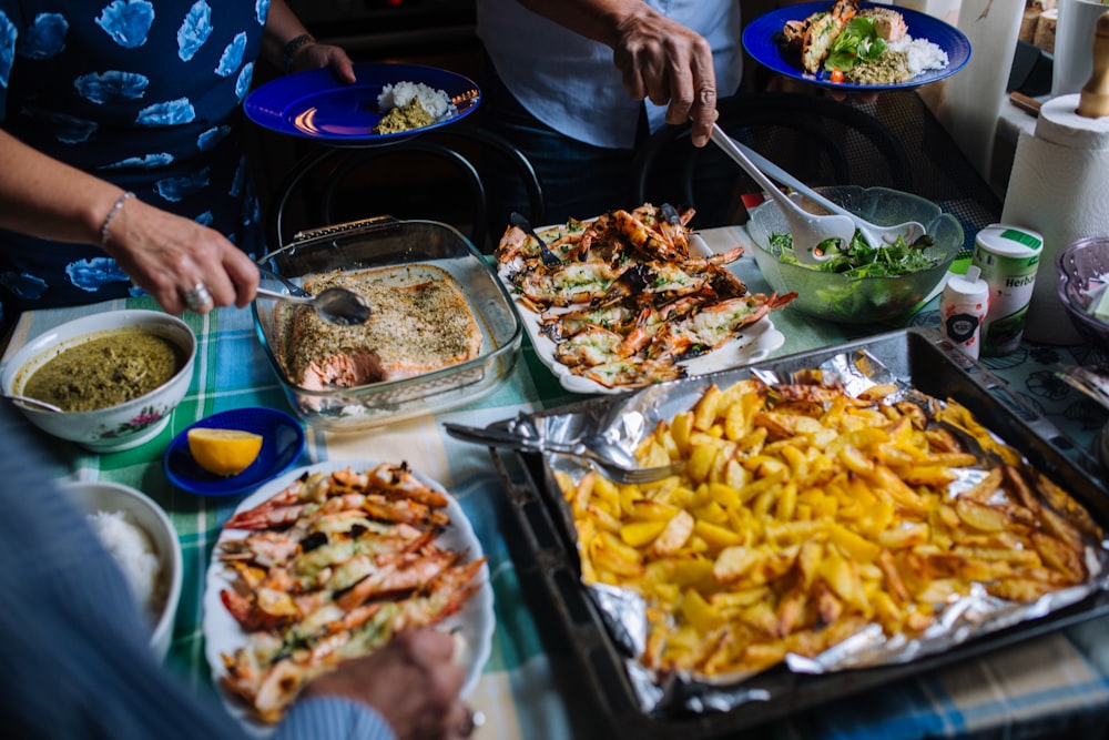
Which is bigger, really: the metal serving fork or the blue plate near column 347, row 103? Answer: the blue plate
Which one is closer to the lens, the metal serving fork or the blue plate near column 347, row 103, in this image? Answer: the metal serving fork
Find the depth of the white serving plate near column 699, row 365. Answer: 101.4 cm
